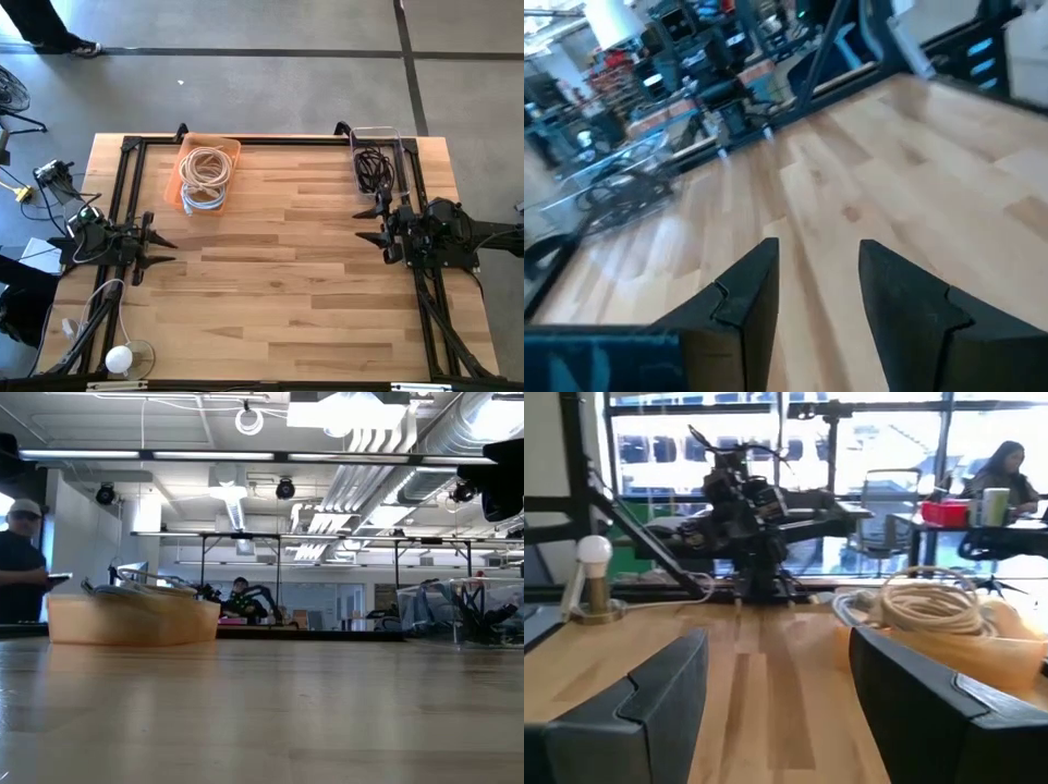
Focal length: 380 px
The orange bin located at (996, 662) lies to the gripper's right.
The forward offset of the orange bin located at (996, 662) from the gripper's fingertips along the gripper's axis is twenty-nine centimetres.
In the wrist camera image, the vertical offset of the orange bin located at (996, 662) from the gripper's pointing line is twenty centimetres down.
